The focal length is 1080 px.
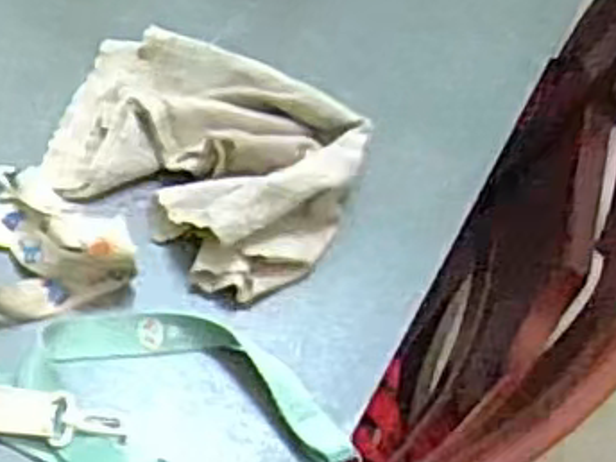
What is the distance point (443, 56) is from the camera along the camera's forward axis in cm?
75.8

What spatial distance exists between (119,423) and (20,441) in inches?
2.15

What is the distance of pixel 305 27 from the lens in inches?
30.00

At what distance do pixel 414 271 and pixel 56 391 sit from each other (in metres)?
0.223

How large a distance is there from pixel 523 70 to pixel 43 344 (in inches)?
14.55

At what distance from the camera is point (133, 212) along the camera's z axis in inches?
25.52

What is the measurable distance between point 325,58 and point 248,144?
0.137 meters

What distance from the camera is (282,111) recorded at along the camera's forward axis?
67.3cm

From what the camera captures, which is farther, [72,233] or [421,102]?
[421,102]

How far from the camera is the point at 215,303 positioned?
63.2 cm

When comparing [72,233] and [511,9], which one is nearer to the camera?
[72,233]

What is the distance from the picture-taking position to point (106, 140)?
2.154ft

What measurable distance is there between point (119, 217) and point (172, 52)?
0.124 m

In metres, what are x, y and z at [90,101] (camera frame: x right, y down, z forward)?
(-0.138, -0.083, 0.677)

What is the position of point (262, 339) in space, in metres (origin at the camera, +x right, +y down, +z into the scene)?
(-0.027, 0.062, 0.623)

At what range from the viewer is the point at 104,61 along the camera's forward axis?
702 millimetres

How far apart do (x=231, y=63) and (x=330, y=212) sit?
0.113m

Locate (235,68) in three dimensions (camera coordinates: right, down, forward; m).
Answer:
(-0.046, -0.101, 0.682)

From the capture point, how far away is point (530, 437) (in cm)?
51.2

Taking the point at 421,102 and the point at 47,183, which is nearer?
the point at 47,183

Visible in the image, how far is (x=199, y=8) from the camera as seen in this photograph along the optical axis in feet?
2.505
